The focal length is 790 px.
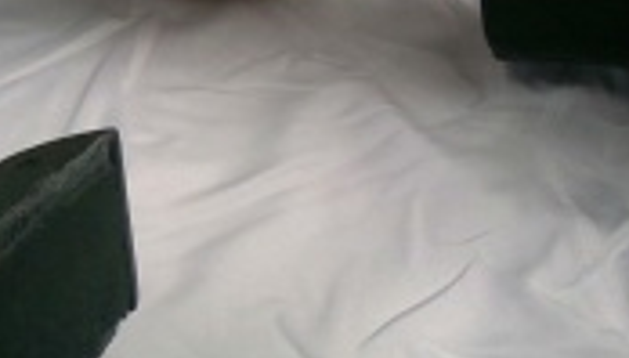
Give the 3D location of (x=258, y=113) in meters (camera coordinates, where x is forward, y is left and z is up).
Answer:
(0.240, 0.016, 0.020)

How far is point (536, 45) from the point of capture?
0.22 m

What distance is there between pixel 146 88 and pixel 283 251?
0.237 ft

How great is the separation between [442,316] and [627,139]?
0.09m

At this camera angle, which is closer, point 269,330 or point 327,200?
point 269,330

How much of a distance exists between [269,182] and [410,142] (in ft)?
0.15

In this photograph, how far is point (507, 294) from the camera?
200 millimetres

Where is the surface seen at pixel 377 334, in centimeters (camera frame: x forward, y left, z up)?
(19.0, -1.6, -3.7)

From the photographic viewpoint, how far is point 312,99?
24.7cm

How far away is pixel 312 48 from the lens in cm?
26.4

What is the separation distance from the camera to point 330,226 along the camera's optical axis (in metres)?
0.21

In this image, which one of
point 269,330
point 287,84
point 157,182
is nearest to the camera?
point 269,330

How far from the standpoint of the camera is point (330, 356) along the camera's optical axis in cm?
18.5

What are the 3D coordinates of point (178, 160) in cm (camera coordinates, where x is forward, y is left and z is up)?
(22.3, 3.6, 0.5)

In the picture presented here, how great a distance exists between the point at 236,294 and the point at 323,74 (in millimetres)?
89

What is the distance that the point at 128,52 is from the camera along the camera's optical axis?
25.3 cm

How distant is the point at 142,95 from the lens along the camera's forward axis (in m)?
0.24

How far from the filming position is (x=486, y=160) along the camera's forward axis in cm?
23.3

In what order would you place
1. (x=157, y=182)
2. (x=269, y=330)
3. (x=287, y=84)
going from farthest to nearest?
(x=287, y=84)
(x=157, y=182)
(x=269, y=330)

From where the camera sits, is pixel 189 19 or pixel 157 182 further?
pixel 189 19

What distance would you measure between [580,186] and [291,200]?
85 mm
